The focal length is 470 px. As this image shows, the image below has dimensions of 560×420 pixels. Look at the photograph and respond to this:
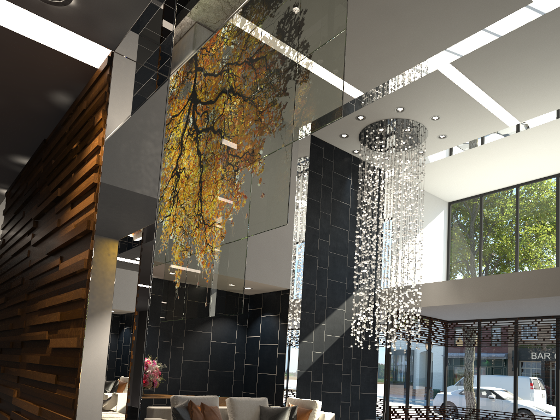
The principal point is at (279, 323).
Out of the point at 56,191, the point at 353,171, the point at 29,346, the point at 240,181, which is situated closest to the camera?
the point at 56,191

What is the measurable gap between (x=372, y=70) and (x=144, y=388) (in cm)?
606

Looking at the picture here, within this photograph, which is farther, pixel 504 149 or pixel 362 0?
pixel 504 149

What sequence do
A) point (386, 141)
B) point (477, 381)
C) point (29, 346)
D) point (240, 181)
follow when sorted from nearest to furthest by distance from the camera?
1. point (29, 346)
2. point (240, 181)
3. point (386, 141)
4. point (477, 381)

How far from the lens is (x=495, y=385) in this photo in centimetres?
1088

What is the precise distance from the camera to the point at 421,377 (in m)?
11.3

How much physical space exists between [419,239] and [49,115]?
9.76 metres

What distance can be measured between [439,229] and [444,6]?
21.7 feet

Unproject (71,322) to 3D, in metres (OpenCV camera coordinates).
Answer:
(-1.04, 0.00, 2.35)

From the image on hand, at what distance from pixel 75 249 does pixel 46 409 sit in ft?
2.82

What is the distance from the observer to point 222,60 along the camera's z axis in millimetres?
4061

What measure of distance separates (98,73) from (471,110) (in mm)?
7486

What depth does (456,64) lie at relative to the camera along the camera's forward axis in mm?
6980

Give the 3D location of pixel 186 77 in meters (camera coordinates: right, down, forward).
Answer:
(-0.91, -2.39, 4.59)

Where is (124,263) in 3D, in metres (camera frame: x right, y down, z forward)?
(-0.77, -0.30, 2.35)

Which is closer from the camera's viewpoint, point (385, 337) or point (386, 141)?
point (386, 141)

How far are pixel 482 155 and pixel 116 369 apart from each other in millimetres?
9635

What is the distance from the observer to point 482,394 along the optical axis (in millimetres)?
11111

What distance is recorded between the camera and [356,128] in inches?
353

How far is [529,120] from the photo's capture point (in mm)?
8336

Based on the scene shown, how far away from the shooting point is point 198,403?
642cm

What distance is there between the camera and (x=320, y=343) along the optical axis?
920 centimetres

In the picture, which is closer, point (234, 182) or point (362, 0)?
point (234, 182)
